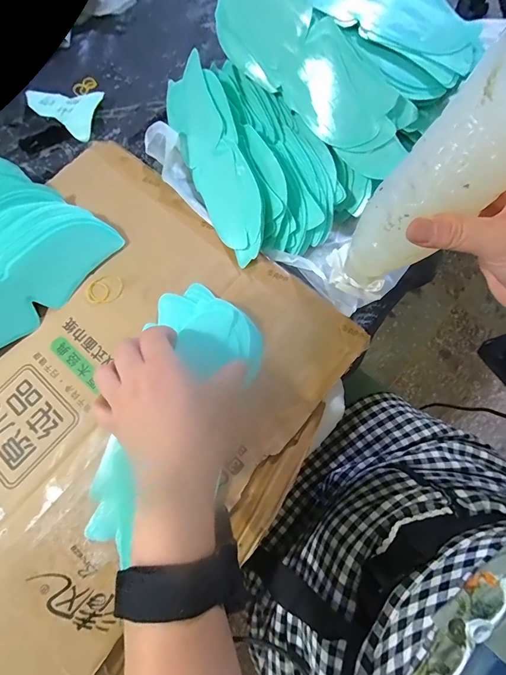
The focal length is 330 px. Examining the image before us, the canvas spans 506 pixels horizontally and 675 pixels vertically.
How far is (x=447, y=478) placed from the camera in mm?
372

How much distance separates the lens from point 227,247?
1.197 feet

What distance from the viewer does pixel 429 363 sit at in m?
0.989

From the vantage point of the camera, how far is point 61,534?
29.2cm

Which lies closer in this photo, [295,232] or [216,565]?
[216,565]

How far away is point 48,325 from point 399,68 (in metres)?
0.444

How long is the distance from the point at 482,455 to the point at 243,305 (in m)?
0.351

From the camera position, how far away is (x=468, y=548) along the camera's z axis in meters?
0.271

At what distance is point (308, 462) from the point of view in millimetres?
455

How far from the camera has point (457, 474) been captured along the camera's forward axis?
1.248 feet

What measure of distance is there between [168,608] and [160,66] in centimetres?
60.0

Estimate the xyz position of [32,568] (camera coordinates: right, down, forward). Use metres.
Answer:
(-0.189, 0.198, 0.283)

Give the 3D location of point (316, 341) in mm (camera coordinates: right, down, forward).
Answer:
(65, 4, 338)

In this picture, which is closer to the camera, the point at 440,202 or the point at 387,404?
the point at 440,202

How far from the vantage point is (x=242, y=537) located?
0.309m

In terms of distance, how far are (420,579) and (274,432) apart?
0.538 ft

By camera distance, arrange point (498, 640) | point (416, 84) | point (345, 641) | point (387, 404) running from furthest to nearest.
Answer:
point (387, 404) → point (416, 84) → point (345, 641) → point (498, 640)

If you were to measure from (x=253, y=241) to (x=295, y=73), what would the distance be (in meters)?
0.181

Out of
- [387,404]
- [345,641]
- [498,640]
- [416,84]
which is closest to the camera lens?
[498,640]

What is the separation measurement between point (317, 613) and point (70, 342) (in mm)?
357

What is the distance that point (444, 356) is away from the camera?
96.3cm

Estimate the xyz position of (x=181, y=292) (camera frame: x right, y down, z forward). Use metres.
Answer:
(-0.078, -0.049, 0.358)
